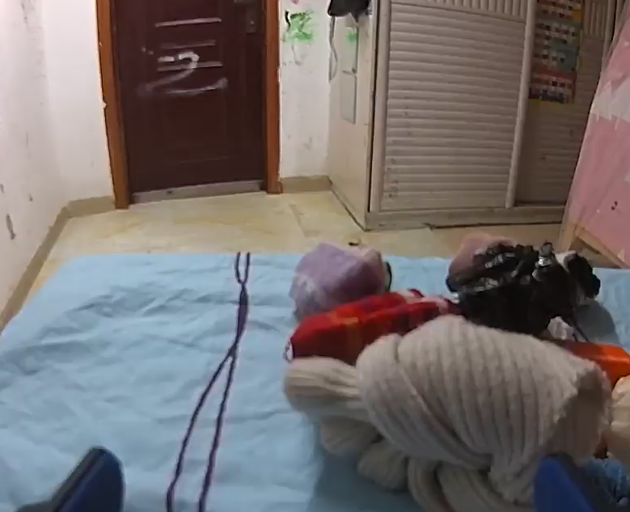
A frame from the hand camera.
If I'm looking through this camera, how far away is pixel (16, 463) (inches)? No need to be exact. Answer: 7 in.
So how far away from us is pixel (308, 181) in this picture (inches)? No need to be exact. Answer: 108 in.
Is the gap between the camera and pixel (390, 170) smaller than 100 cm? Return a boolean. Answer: False
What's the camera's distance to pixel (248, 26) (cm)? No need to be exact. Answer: 234 cm.
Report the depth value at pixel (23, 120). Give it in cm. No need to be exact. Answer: 185 cm.
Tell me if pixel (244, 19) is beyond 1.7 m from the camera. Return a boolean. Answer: True
